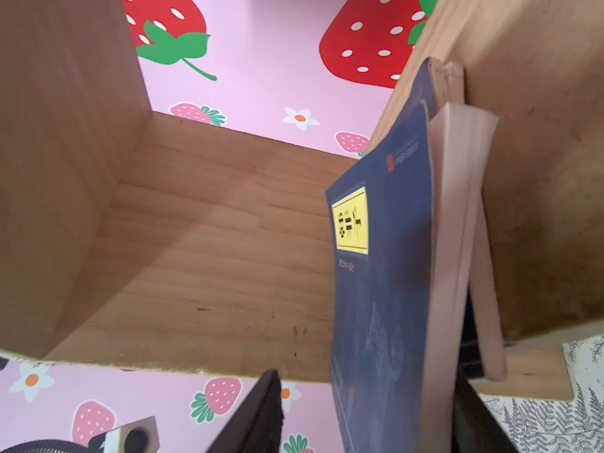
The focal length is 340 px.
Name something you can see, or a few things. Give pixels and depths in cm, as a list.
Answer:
- yellow label (351, 221): 16.1 cm

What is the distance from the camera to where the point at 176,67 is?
0.53 metres

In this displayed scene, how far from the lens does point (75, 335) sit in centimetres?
26.0

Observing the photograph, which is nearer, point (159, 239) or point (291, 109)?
point (159, 239)

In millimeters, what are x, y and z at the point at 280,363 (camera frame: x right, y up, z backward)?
(-13, -94, -269)

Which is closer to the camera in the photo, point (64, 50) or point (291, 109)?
point (64, 50)

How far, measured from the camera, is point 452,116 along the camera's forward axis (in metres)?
0.08

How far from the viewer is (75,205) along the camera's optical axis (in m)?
0.25

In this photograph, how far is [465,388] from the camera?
81 millimetres

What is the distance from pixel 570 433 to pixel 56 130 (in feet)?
1.47

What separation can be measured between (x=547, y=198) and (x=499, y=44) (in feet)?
0.24

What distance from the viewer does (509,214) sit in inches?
4.16

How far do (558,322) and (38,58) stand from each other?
0.24 metres

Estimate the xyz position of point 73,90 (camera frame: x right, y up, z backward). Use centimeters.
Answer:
(-13.0, 7.5, -22.0)

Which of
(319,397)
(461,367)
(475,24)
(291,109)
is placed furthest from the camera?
(319,397)

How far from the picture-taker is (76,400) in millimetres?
726

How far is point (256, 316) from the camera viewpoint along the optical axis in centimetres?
28.0

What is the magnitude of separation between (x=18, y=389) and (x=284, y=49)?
2.374 ft
